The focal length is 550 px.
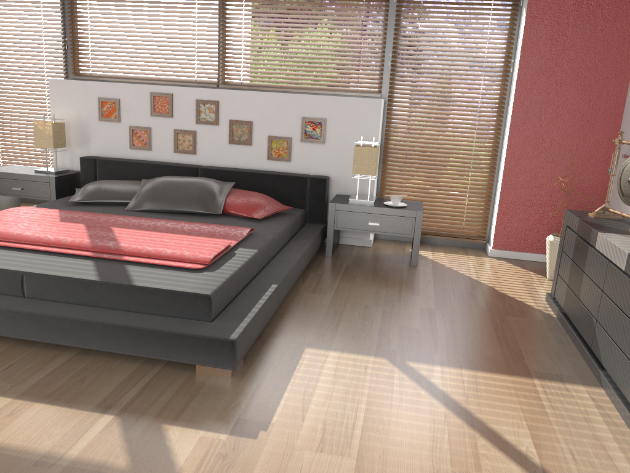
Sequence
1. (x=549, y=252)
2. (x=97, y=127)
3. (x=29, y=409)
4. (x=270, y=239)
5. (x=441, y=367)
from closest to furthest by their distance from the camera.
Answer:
(x=29, y=409)
(x=441, y=367)
(x=270, y=239)
(x=549, y=252)
(x=97, y=127)

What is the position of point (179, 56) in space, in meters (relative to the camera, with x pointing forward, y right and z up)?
(4.84, -1.20, 1.60)

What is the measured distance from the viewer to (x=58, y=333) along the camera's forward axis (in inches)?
94.0

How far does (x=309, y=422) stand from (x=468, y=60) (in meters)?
3.38

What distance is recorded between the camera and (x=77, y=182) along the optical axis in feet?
15.7

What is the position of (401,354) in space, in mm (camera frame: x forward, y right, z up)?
(2639, 418, -570)

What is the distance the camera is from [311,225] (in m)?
4.38

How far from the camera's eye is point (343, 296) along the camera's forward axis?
3.37 metres

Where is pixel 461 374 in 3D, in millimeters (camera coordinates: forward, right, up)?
(2482, 665, -626)

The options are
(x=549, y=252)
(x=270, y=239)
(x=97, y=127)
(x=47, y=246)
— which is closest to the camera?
(x=47, y=246)

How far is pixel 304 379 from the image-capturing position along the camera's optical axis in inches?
92.6

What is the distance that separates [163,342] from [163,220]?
54.4 inches

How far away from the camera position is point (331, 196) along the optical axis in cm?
454

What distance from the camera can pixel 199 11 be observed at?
467cm

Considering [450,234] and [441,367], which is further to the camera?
[450,234]

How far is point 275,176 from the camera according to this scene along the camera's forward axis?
14.4ft

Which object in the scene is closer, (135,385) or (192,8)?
(135,385)

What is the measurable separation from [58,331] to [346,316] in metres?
1.47

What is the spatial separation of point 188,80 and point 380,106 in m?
1.74

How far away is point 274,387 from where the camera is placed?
2.27 meters

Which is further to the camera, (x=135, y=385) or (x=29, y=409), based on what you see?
(x=135, y=385)

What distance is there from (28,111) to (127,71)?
1.10m

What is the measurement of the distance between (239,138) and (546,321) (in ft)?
9.03
